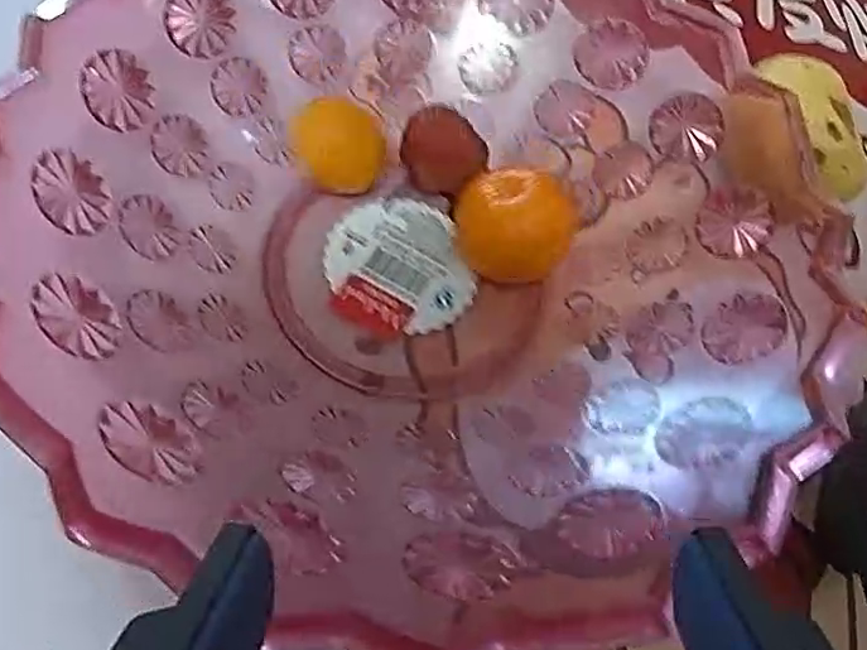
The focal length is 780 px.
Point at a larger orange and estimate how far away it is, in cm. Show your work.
Location: (519, 227)
Edge pixels: (456, 226), (579, 226)
Size in pixels = 579 - 456 = 123 px
Actual size: about 4.1 cm
Distance from the camera = focal length * actual size / size in pixels = 780 * 4.1 / 123 = 26.0 cm
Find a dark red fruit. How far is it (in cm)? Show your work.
Location: (442, 145)
Edge pixels: (406, 181), (470, 123)
Size in pixels = sqrt((470 - 406)^2 + (181 - 123)^2) = 86 px
Actual size: about 3.2 cm
Distance from the camera = focal length * actual size / size in pixels = 780 * 3.2 / 86 = 29.0 cm
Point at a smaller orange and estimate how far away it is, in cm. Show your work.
Location: (341, 140)
Edge pixels: (289, 145), (386, 145)
Size in pixels = 386 - 289 = 97 px
Actual size: about 3.6 cm
Distance from the camera = focal length * actual size / size in pixels = 780 * 3.6 / 97 = 28.9 cm
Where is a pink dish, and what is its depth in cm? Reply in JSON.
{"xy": [51, 298], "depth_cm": 18.7}
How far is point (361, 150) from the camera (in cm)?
27.0
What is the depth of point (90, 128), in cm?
21.8
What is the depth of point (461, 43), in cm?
29.1
